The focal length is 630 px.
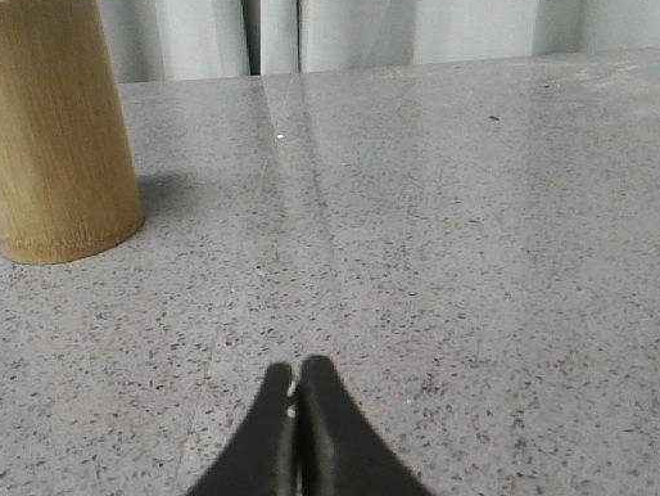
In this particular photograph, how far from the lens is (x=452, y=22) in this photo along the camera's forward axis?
658 mm

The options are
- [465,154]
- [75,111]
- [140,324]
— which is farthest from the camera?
[465,154]

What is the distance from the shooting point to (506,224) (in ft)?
1.095

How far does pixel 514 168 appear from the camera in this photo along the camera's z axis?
0.396 metres

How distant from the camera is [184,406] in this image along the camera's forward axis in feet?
0.741

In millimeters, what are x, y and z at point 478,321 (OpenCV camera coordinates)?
(60, 30, 261)

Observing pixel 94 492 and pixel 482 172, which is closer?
pixel 94 492

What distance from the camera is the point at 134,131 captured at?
1.678ft

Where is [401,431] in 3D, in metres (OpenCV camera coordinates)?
(0.023, 0.060, 0.211)

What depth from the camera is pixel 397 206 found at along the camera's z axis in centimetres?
36.0

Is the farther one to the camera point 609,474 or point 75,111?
point 75,111

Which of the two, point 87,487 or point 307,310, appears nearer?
point 87,487

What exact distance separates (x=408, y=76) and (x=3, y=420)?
1.591 feet

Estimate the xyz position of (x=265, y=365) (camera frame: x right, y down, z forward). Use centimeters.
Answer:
(-2.5, 4.5, 24.3)

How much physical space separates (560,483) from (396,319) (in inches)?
3.66

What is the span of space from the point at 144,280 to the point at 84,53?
111 mm

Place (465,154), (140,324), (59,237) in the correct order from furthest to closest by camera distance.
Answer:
1. (465,154)
2. (59,237)
3. (140,324)

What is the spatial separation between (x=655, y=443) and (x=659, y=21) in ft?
1.843

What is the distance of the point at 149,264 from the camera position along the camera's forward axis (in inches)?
12.43

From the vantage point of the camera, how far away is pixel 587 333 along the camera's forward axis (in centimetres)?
25.1

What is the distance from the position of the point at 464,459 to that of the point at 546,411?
0.118 feet

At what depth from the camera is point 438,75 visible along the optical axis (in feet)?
1.984

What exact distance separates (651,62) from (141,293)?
521 mm
